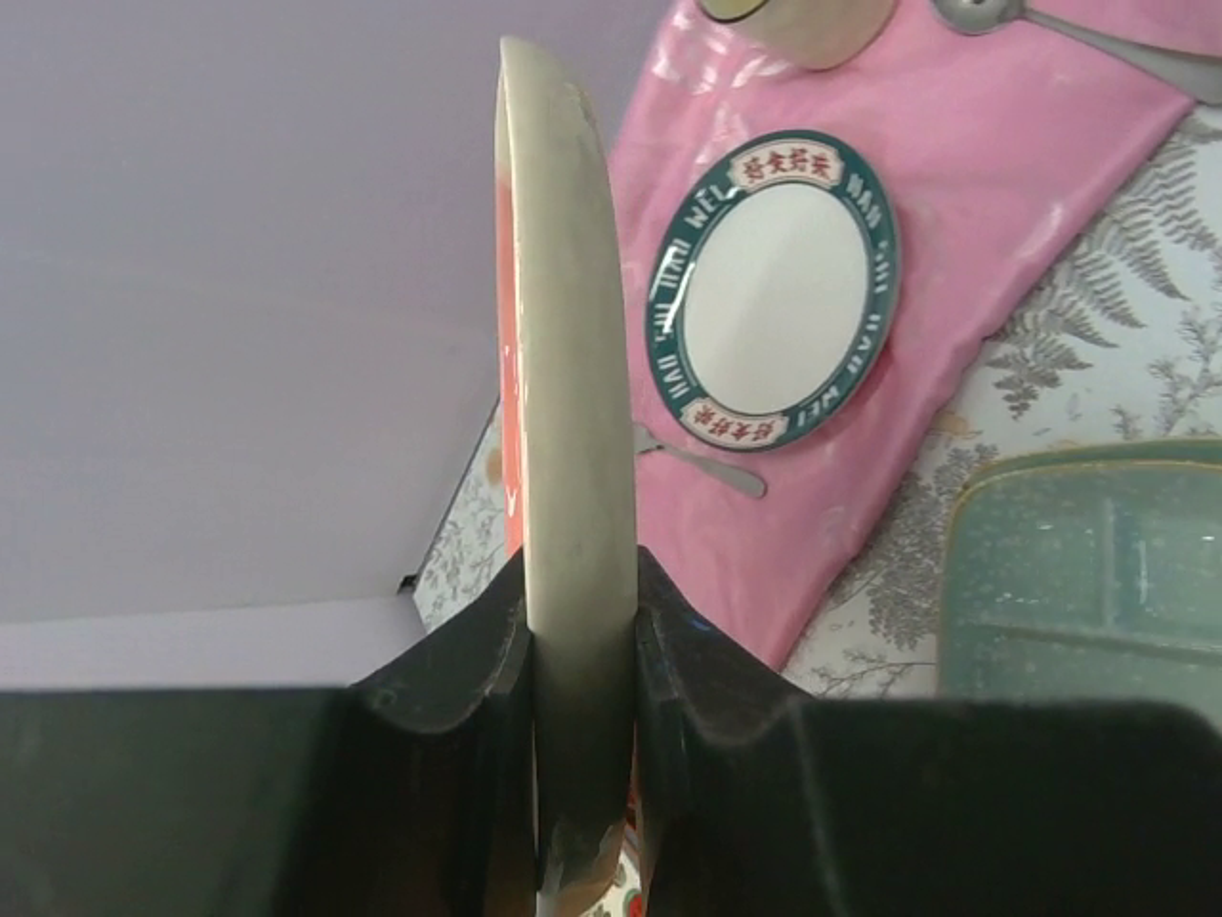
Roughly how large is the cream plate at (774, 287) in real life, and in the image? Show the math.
True size ≈ 19.5 cm
Edges: (721, 447), (825, 135)
Apparent size = √((825 − 721)² + (447 − 135)²) = 329 px
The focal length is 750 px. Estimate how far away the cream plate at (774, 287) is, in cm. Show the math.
Depth = focal length × true size ÷ apparent size = 750 × 19.5 ÷ 329 = 44.5 cm
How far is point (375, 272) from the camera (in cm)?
63.4
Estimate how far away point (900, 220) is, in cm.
40.6
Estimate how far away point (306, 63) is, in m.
0.508
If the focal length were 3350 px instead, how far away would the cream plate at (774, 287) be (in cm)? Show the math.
Depth = focal length × true size ÷ apparent size = 3350 × 19.5 ÷ 329 = 198.6 cm
